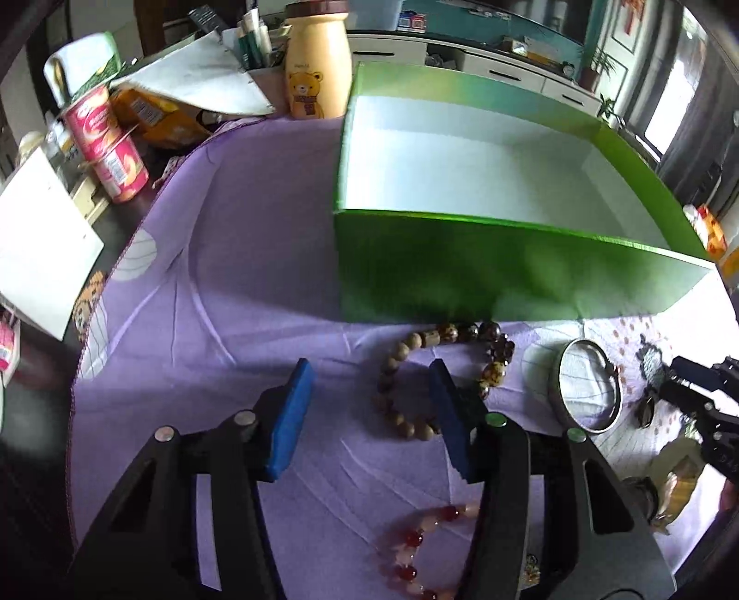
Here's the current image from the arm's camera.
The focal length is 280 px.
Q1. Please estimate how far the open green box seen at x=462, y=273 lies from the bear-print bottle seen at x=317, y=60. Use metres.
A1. 0.26 m.

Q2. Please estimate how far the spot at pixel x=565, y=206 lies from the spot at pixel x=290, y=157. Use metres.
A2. 0.24 m.

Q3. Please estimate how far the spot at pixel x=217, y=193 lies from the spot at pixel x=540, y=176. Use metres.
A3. 0.29 m.

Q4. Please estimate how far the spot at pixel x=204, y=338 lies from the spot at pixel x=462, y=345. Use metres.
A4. 0.13 m.

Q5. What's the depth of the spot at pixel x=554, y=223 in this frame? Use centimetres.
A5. 19 cm.

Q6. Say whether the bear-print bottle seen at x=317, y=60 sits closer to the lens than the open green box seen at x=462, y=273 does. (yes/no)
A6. No.

